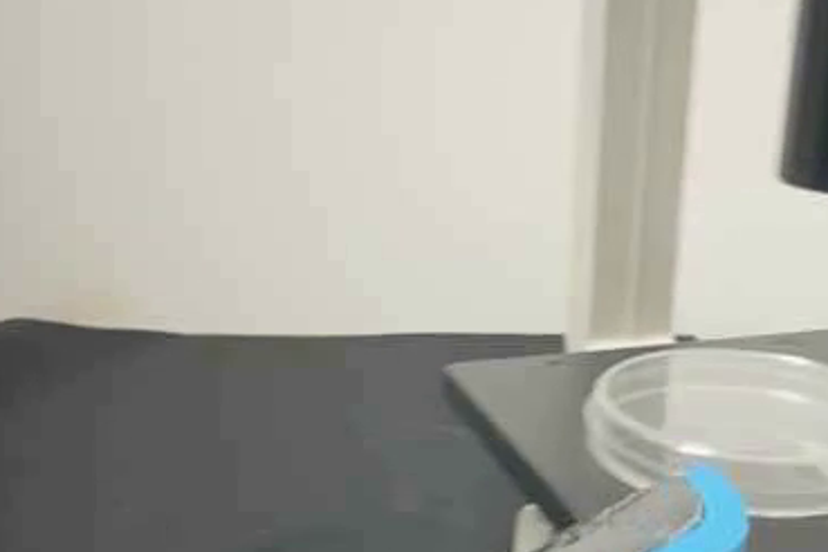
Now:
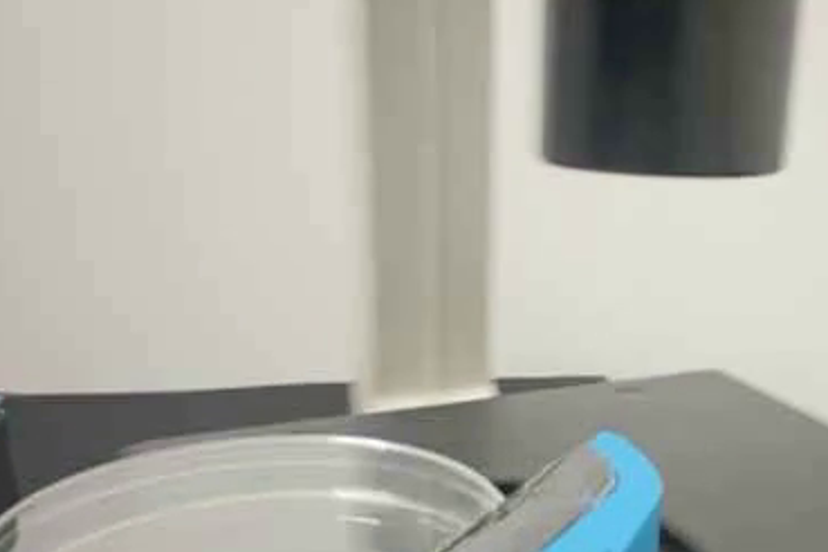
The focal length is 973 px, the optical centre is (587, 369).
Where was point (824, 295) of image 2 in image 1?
out of view
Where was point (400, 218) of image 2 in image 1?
[624, 248]
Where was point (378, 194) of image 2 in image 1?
[612, 229]
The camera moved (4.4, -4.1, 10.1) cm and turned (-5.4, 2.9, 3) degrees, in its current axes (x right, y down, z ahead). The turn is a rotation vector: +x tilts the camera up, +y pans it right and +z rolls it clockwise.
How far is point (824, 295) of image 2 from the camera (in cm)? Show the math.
Match in image 1: out of view, so can't triangulate
Depth by eye ~ 41.2 cm
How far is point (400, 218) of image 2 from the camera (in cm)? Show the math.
Match in image 1: (624, 248)
Lens distortion: small
Corrected for the turn = (624, 248) rotated by (5.4, -2.9, -3) degrees = (566, 153)
Parallax in x = 566 - 400 = 166 px
Pixels from centre = 566 - 587 = -21 px
Depth = (focal length * move right - pixels from centre * move ahead) / parallax = (973 * 4.4 - (-21) * 10.1) / 166 = (4281.2 - (-212.1)) / 166 = 4493.3 / 166 = 27.1 cm
